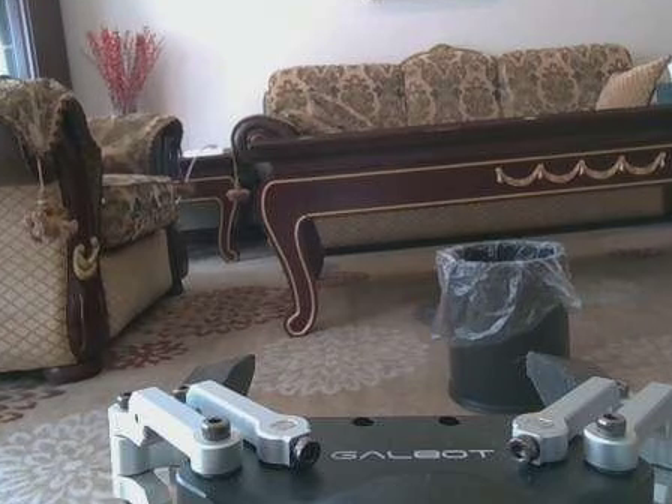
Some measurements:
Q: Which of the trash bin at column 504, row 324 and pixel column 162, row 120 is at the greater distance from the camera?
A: pixel column 162, row 120
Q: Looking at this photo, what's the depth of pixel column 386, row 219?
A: around 2.62 m
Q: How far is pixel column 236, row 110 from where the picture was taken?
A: around 3.48 m
